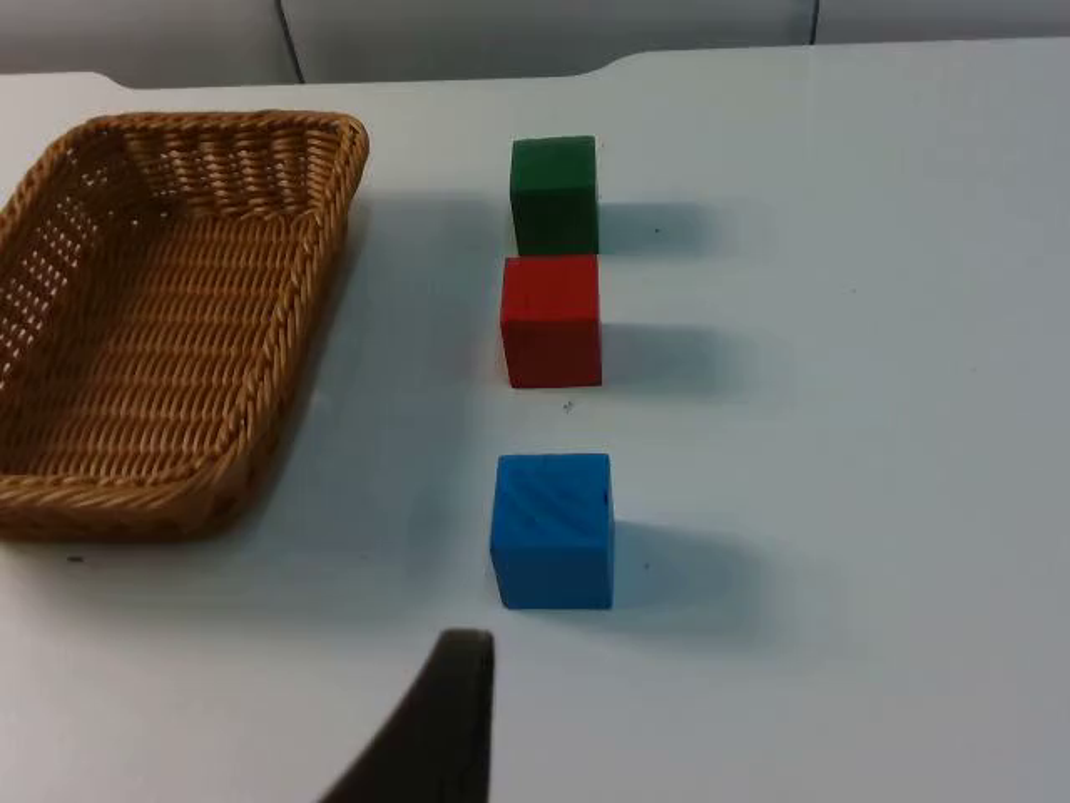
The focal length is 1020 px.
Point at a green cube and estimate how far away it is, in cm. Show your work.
Pixel: (555, 196)
Opposite edges: (510, 195), (596, 195)
Apparent span = 596 - 510 = 86 px
Real span ≈ 4.7 cm
Depth = focal length · real span / apparent span = 1020 · 4.7 / 86 = 55.7 cm
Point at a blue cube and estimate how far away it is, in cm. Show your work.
Pixel: (555, 529)
Opposite edges: (552, 455), (552, 609)
Apparent span = 609 - 455 = 154 px
Real span ≈ 6.9 cm
Depth = focal length · real span / apparent span = 1020 · 6.9 / 154 = 45.7 cm
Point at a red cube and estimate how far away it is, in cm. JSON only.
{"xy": [552, 320], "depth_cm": 50.2}
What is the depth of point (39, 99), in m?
0.79
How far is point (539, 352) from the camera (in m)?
0.52
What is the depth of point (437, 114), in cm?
73.3
